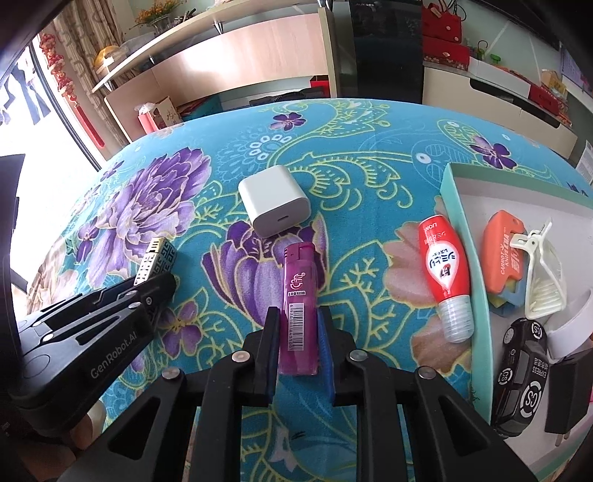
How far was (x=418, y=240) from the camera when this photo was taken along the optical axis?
13.8 cm

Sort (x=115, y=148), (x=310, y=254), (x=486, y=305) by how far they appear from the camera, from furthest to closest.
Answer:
(x=115, y=148)
(x=310, y=254)
(x=486, y=305)

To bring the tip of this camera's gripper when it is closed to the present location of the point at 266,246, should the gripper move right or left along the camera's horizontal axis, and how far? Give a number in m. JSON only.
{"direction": "left", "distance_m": 0.022}

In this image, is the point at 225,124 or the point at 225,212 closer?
the point at 225,212

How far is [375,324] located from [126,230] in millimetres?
256

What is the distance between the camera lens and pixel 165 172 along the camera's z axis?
0.801ft

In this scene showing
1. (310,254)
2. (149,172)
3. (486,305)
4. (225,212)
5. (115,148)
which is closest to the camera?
(486,305)

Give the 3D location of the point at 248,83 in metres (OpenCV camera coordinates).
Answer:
(-0.284, -1.038, 1.067)

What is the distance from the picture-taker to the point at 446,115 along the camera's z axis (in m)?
0.21

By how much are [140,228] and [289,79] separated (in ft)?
4.71

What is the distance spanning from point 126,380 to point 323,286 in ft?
0.53

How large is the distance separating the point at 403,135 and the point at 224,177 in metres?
0.19

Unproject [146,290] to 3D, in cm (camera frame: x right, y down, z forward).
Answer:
(-9.5, 2.2, 12.2)

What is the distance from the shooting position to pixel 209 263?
6.22 inches

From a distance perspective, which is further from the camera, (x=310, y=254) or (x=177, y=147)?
(x=177, y=147)

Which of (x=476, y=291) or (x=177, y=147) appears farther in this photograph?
(x=177, y=147)

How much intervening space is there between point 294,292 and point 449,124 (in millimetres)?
265

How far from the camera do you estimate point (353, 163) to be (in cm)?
18.3

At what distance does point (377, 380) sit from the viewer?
0.06 metres

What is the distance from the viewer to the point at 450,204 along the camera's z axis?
0.427 ft

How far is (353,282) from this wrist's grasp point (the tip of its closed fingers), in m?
0.04

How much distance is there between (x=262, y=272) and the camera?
0.15m

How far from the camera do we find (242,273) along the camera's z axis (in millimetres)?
150

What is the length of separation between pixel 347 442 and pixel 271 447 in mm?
40

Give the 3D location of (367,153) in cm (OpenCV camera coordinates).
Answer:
(6.6, -9.3, 18.5)

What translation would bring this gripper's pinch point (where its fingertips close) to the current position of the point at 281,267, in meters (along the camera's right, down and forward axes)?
(-0.010, -0.028, 0.019)

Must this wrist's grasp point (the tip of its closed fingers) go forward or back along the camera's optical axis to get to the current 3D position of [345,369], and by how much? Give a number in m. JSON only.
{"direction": "back", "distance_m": 0.055}
